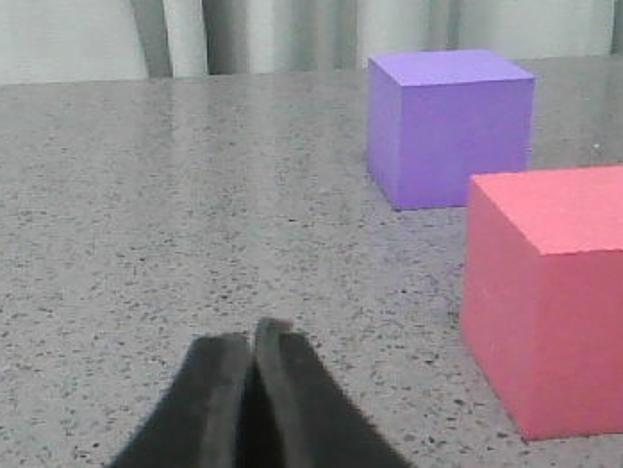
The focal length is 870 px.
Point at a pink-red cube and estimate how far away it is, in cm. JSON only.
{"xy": [609, 283], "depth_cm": 23.2}
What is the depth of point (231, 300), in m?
0.330
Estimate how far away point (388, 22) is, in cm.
65.7
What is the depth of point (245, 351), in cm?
11.4
